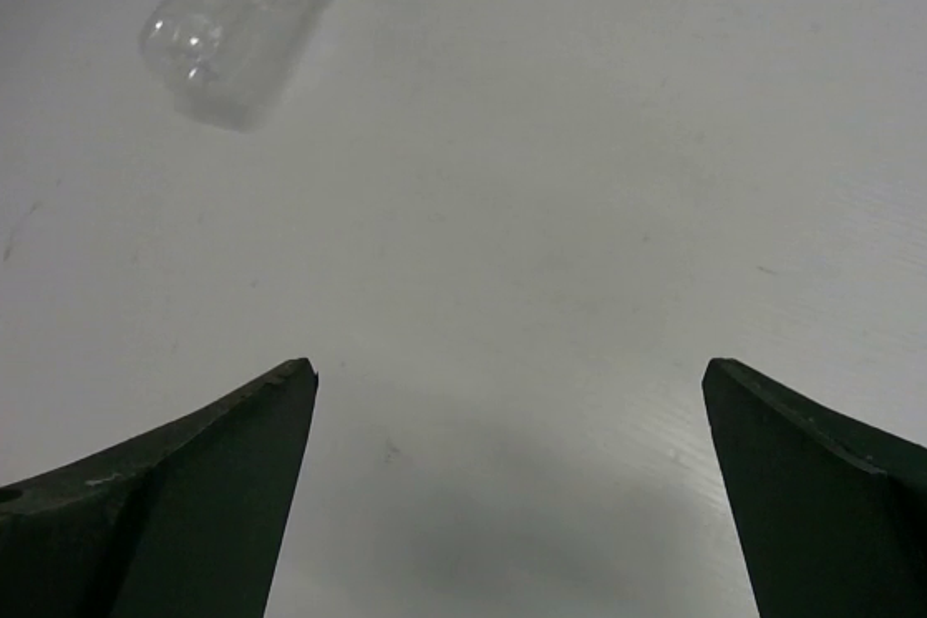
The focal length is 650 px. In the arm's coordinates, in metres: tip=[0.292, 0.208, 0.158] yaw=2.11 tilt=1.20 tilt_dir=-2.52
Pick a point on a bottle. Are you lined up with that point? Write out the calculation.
Bottle: at (221, 40)
Spot straight below the gripper: (588, 445)
Offset right in the picture ≈ -0.233 m
Offset up in the picture ≈ 0.272 m
Picture right, in the arm's axes = (cos(yaw), sin(yaw)) = (cos(2.11), sin(2.11)) = (-0.513, 0.858)
Picture up, in the arm's axes = (-sin(yaw), cos(yaw)) = (-0.858, -0.513)
Move = offset right * picture right + offset up * picture up = -0.233 * (-0.513, 0.858) + 0.272 * (-0.858, -0.513) = (-0.114, -0.339) m
Goal = tip + move = (0.292, 0.208) + (-0.114, -0.339) = (0.178, -0.131) m
Length of the move = sqrt((-0.114)^2 + (-0.339)^2) = 0.358 m
Lined up (within 0.02 m)? 0.358 >= 0.02, so no
